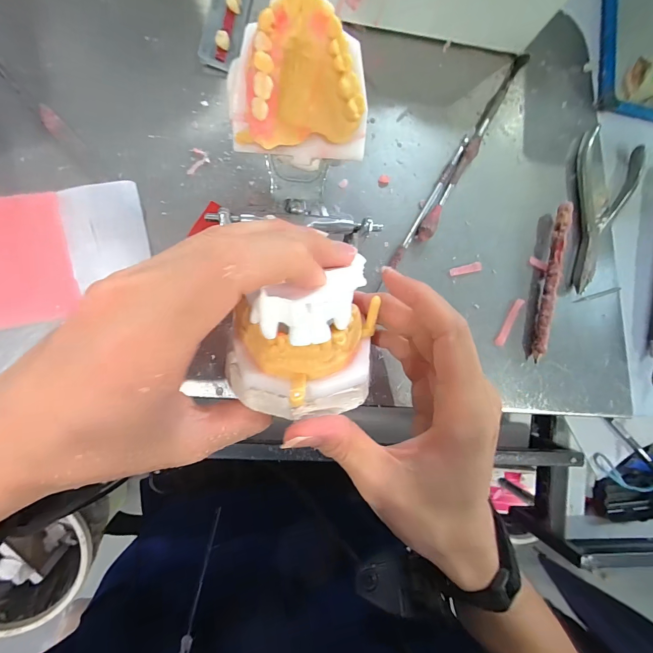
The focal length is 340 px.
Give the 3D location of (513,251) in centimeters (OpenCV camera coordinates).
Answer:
(14.2, -5.7, 25.8)

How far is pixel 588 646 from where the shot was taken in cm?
85.9

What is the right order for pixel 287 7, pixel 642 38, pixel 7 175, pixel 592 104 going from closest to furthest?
pixel 287 7 → pixel 7 175 → pixel 642 38 → pixel 592 104

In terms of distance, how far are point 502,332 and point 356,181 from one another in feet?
0.51

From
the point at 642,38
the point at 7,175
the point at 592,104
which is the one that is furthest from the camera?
the point at 592,104

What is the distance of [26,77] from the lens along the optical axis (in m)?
0.20

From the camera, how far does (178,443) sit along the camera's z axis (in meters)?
0.14

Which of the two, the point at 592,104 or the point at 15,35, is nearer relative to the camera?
the point at 15,35

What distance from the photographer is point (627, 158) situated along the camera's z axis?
28.2 centimetres

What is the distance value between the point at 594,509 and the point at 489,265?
406 mm

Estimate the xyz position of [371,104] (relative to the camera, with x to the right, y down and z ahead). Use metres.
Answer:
(0.032, -0.159, 0.242)

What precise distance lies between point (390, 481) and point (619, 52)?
1.168 feet

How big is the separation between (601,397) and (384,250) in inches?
8.57

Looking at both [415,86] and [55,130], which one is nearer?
[55,130]

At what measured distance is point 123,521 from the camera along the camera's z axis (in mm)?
423

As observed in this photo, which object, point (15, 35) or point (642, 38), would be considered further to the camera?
point (642, 38)

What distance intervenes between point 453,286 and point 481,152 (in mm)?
106

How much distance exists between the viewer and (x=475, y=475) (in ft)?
0.50

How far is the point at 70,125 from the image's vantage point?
205mm

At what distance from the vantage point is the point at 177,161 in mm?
217

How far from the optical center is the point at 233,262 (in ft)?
0.30

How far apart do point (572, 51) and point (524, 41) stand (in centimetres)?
6.2

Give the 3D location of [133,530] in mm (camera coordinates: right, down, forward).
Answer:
(-237, 252, 417)
